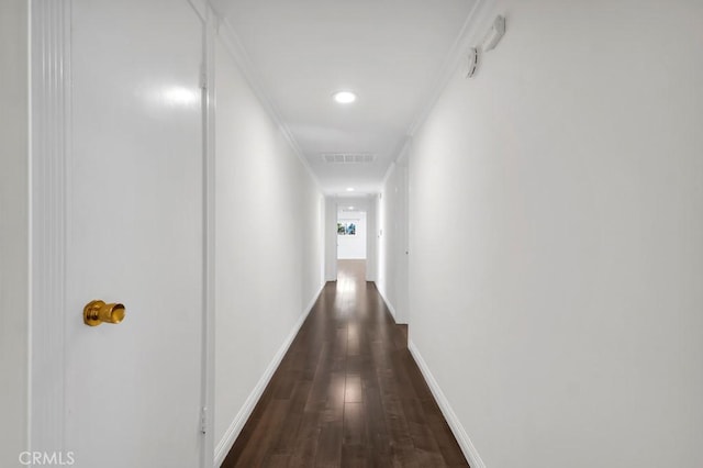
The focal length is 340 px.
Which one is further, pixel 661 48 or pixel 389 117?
pixel 389 117

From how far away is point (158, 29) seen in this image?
3.93 ft

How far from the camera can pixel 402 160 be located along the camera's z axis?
4.54 meters

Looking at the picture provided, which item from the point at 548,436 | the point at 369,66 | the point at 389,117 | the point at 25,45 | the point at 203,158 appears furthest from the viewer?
the point at 389,117

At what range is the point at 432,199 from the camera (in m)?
2.80

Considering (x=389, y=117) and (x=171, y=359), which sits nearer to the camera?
(x=171, y=359)

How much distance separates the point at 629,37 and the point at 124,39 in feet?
4.42

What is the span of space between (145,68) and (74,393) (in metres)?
0.97

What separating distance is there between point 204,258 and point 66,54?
0.96m

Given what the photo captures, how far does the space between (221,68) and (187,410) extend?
169cm

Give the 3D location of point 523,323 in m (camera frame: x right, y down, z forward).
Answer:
(0.66, 0.34, 1.31)

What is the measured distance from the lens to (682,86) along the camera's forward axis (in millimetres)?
684

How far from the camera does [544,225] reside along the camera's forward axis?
115cm

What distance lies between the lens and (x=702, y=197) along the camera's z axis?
0.65 metres

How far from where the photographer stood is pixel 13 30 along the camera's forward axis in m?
0.70

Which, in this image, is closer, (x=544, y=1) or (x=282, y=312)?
(x=544, y=1)

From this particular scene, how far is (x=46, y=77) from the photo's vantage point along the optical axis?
29.4 inches

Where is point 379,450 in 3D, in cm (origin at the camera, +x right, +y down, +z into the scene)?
(16, 127, 199)

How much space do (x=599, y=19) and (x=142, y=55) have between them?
134 centimetres

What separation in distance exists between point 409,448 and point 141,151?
80.9 inches

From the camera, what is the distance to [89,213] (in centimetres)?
88

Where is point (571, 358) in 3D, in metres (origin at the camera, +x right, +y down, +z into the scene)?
(0.66, 0.37, 1.01)

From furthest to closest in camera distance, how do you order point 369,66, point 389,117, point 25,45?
point 389,117, point 369,66, point 25,45
